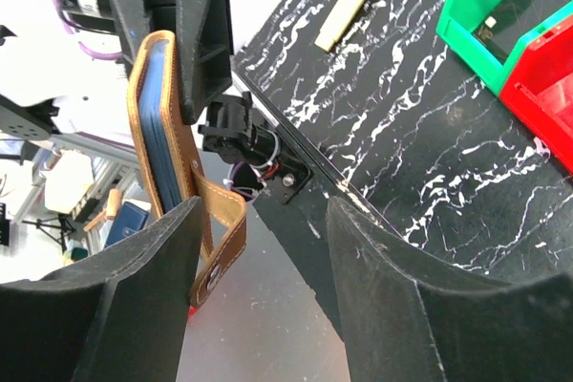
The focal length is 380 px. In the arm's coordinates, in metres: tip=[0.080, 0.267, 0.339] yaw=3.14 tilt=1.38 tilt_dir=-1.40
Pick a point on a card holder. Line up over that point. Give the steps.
Card holder: at (168, 157)
Where the gripper would land: (483, 285)
Error right in the image ≈ -0.015 m
Error up in the image ≈ 0.013 m
Image right, in the arm's axes = (cos(yaw), sin(yaw)) = (cos(3.14), sin(3.14)) = (-1.000, 0.002)
Image up, in the arm's axes = (-sin(yaw), cos(yaw)) = (-0.002, -1.000)
Move = error right × image right + error up × image up = -0.015 × (-1.000, 0.002) + 0.013 × (-0.002, -1.000) = (0.015, -0.013) m
Goal = tip + move = (0.080, 0.267) + (0.015, -0.013) = (0.095, 0.254) m
Distance to move = √(0.015² + (-0.013)²) = 0.01985 m
Lined up before the move (within 0.02 m)? 0.01985 < 0.02, so yes
